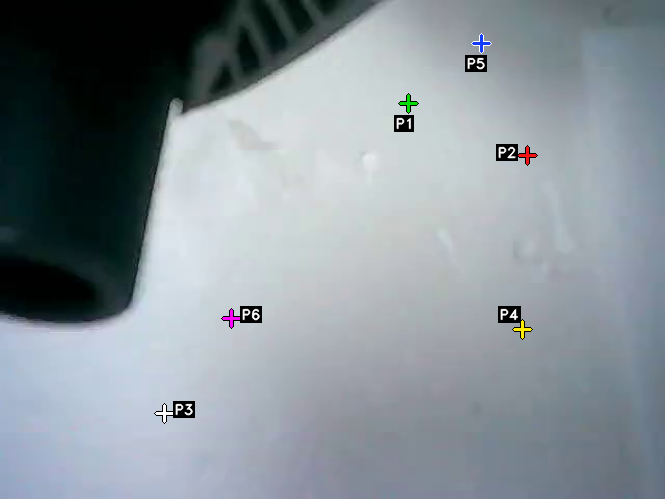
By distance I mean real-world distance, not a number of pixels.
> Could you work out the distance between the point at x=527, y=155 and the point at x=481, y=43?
Somewhere around 0.027m.
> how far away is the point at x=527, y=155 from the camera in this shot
Roughly 0.105m from the viewpoint.
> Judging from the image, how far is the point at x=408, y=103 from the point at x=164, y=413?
Roughly 0.088m in a straight line.
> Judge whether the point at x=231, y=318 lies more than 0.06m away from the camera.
yes
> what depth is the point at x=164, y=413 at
Estimated at 0.106m.
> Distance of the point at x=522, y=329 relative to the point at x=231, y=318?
About 0.066m, straight-line.
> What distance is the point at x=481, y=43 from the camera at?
Depth: 0.104m.
